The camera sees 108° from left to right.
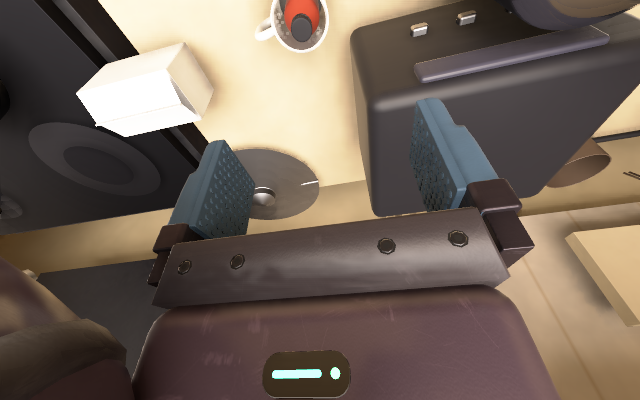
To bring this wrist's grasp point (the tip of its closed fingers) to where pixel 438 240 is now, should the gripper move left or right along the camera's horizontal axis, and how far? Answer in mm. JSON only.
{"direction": "right", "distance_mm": 30}

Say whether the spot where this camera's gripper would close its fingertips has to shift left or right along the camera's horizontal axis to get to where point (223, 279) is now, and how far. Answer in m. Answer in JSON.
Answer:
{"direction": "left", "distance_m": 0.029}

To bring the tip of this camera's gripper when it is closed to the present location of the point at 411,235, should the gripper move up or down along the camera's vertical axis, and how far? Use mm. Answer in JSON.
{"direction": "down", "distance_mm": 37}

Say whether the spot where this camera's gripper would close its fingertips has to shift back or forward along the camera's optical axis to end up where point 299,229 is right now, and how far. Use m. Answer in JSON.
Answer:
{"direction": "back", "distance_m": 0.057}

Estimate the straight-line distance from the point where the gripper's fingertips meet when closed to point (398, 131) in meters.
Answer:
0.198

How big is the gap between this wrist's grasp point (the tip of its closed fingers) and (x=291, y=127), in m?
0.443

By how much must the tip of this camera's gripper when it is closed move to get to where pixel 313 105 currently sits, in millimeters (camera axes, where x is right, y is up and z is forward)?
(-15, 174, 371)

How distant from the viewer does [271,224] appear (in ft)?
4.187

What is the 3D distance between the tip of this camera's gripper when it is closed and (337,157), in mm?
508

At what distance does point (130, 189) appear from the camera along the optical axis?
67.8 centimetres

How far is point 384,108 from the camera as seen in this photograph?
0.871 feet

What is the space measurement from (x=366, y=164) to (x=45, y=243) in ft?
7.511

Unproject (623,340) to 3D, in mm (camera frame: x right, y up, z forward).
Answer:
(831, -385, 639)

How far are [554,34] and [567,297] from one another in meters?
0.842

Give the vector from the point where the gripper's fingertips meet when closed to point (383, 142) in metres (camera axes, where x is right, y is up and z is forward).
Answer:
(0.082, 0.047, 0.176)

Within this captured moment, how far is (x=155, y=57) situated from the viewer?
1.235ft

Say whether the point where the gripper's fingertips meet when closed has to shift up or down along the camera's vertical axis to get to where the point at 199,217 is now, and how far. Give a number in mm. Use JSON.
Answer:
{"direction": "down", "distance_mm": 35}

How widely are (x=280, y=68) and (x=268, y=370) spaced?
0.481m

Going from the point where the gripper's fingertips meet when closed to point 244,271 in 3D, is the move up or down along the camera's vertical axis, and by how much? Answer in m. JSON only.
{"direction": "down", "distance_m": 0.048}

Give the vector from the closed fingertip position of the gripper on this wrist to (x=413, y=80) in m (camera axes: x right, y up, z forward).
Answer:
(0.104, 0.106, 0.134)
